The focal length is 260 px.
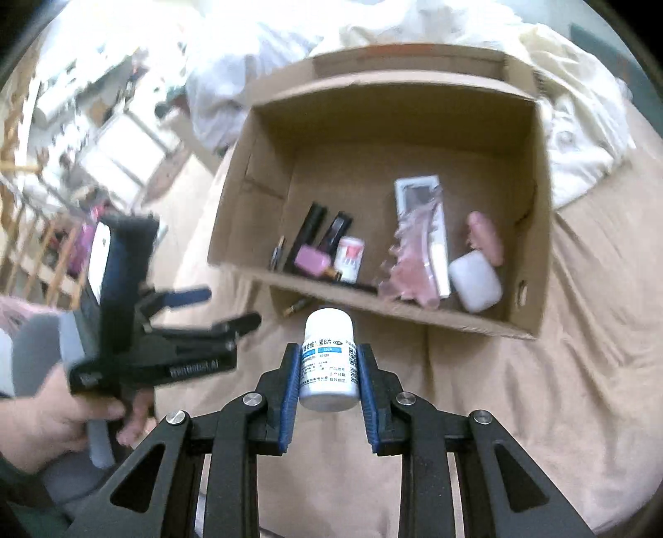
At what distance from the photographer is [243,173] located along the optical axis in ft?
0.79

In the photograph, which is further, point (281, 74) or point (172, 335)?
point (281, 74)

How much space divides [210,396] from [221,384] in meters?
0.02

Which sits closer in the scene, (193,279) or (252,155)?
(252,155)

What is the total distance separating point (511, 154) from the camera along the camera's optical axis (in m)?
0.19

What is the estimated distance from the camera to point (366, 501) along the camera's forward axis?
0.17m

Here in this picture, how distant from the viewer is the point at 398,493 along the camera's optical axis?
164mm

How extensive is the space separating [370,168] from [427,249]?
0.14 meters

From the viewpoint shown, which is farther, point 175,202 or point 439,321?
point 175,202

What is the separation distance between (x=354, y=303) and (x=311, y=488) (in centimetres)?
19.0

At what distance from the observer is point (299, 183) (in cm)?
30.7

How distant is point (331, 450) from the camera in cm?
20.3

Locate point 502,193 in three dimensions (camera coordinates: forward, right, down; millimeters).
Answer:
(206, 177, -97)

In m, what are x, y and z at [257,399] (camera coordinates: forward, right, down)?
(0.078, -0.025, 0.038)

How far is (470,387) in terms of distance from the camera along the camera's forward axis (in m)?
0.18

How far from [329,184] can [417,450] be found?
0.950 feet

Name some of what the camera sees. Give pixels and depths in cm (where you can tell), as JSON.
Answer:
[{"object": "white pill bottle", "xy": [330, 356], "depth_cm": 10.6}, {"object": "cardboard box", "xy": [539, 257], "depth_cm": 13.2}, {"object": "beige blanket", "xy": [539, 414]}]

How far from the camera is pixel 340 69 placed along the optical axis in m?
0.28
